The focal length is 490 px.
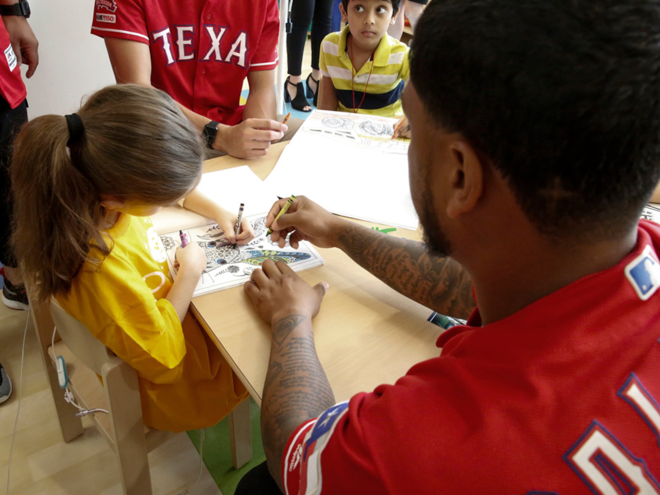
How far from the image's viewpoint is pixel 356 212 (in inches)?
45.8

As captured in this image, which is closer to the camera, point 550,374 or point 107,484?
point 550,374

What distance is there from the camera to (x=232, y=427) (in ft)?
4.28

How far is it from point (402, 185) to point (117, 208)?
2.33 feet

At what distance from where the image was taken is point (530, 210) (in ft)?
1.56

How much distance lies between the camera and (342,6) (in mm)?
2023

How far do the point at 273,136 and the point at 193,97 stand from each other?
513 mm

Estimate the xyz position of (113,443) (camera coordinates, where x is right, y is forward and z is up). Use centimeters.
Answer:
(-47, 106, -42)

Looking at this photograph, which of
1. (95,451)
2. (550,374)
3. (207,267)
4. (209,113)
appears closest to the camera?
(550,374)

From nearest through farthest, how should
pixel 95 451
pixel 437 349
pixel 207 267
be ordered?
pixel 437 349, pixel 207 267, pixel 95 451

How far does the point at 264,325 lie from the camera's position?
0.85 meters

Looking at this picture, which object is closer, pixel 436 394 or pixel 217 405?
pixel 436 394

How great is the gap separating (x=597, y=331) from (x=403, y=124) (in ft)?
3.99

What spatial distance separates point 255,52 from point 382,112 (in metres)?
0.56

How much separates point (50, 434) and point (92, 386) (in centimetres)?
51

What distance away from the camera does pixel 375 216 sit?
116cm

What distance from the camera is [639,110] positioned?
0.40 m

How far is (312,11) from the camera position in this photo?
11.1ft

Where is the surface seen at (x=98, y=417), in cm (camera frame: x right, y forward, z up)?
(-51, 109, -38)

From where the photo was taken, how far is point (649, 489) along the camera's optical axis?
0.40m

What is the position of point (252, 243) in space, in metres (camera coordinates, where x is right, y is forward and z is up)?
(-0.17, 1.05, 0.01)

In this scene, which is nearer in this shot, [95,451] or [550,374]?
[550,374]

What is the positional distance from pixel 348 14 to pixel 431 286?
1.37m
